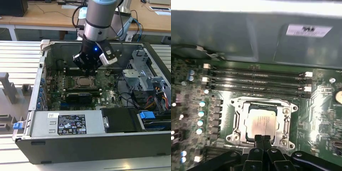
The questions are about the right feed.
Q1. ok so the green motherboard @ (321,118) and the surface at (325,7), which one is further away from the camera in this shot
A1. Farther: the green motherboard @ (321,118)

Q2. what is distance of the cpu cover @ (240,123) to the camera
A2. About 20.9 centimetres.

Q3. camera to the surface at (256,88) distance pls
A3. Around 21.6 centimetres.

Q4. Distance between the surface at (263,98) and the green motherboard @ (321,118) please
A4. It's about 9.0 centimetres.

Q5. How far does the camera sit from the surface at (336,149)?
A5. Its depth is about 20.3 centimetres.

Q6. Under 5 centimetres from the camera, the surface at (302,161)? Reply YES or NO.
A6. NO.

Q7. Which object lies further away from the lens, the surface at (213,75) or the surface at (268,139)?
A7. I'd go with the surface at (213,75).

